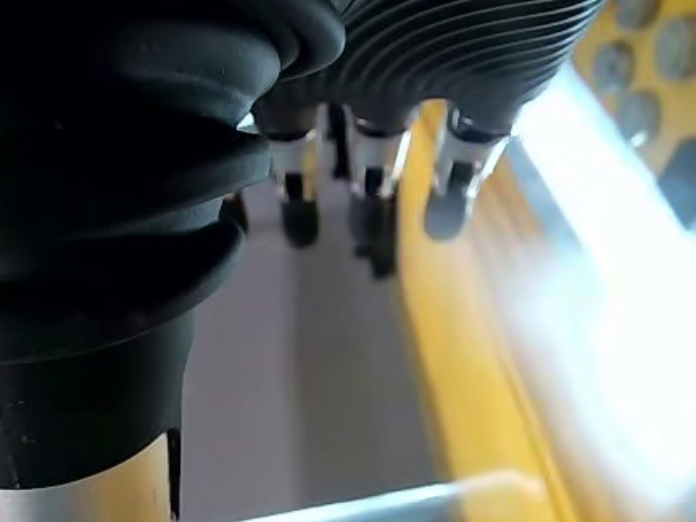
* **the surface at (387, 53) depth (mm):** 92
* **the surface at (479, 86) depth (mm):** 107
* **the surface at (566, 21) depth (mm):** 91
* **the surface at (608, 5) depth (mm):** 821
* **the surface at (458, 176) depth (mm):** 150
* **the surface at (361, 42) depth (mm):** 88
